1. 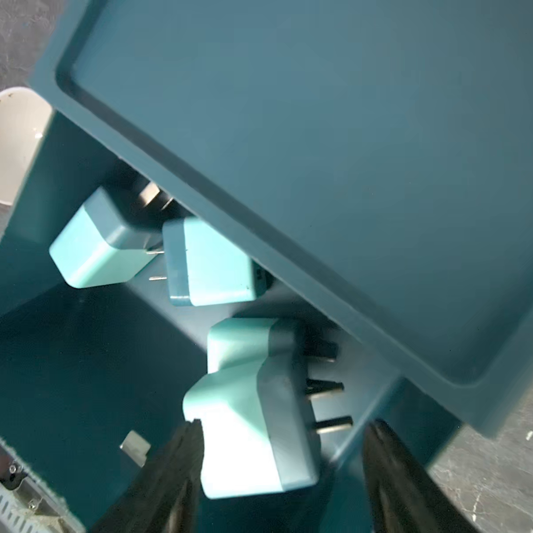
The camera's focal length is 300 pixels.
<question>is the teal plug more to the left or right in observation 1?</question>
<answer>left</answer>
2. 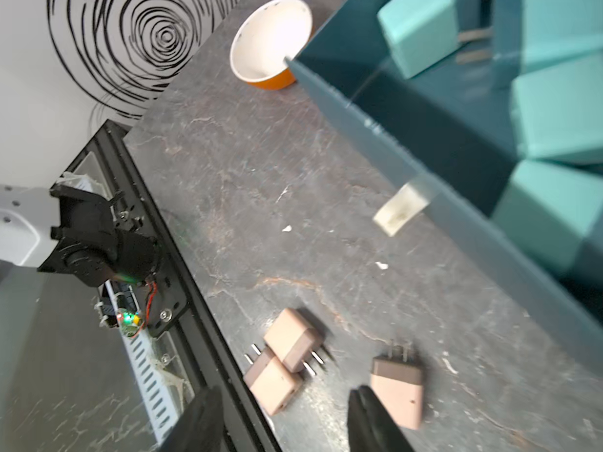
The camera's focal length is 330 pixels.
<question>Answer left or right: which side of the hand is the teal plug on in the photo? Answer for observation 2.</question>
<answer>right</answer>
